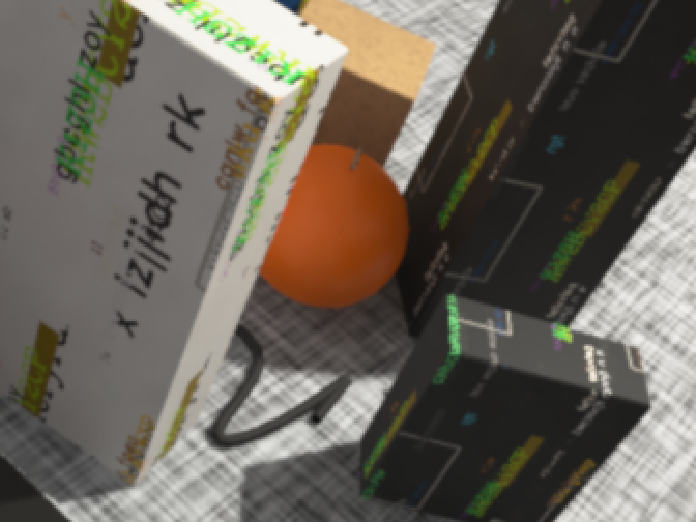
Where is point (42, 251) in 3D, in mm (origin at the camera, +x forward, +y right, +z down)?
(352, -97, -3)

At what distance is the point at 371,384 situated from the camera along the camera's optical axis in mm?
470

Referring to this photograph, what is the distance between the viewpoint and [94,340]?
0.362 metres

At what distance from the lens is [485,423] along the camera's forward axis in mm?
391

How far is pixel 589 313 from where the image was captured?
1.832 ft

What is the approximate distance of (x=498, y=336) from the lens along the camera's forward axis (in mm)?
381

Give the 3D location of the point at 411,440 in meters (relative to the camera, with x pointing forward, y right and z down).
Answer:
(0.398, 0.023, 0.065)

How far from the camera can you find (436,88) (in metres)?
0.665

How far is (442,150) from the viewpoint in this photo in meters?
0.496

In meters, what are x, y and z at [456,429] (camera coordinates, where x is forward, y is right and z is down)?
(0.394, 0.039, 0.061)

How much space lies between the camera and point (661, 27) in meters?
0.397

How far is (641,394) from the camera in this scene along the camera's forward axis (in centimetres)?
38.5
